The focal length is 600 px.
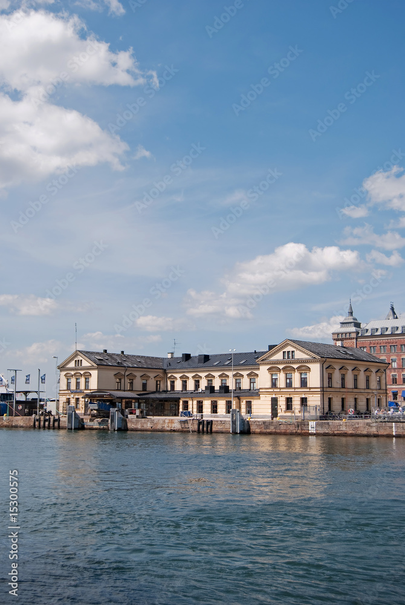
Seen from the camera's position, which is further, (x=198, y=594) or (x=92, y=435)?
(x=92, y=435)

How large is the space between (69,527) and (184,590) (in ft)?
25.7

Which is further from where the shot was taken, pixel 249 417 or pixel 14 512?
pixel 249 417

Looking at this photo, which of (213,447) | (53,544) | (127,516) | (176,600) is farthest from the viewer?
(213,447)

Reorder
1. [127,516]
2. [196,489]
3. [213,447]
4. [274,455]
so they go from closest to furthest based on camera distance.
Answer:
[127,516] < [196,489] < [274,455] < [213,447]

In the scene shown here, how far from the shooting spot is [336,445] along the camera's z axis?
179ft

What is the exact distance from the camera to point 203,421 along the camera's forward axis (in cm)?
7725

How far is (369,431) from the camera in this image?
211 feet

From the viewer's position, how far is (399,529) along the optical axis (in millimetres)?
21609

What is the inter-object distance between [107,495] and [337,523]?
36.0 feet

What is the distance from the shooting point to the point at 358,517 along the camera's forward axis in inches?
925

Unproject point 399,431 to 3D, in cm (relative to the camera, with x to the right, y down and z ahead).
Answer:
(2039, 1337, 6256)

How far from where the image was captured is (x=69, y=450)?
52156 mm

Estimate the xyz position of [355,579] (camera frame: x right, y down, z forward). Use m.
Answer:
(4.11, 7.46, 16.25)

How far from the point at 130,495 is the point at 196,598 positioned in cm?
1388

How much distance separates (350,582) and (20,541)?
10630 millimetres

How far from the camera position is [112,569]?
17078mm

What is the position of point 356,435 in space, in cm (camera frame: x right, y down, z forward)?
(1655, 1422, 6469)

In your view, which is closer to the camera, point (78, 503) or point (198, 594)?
point (198, 594)

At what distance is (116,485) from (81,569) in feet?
47.0

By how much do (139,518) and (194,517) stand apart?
213cm

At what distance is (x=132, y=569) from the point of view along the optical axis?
17062 millimetres

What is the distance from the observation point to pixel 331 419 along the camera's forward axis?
74.9 meters
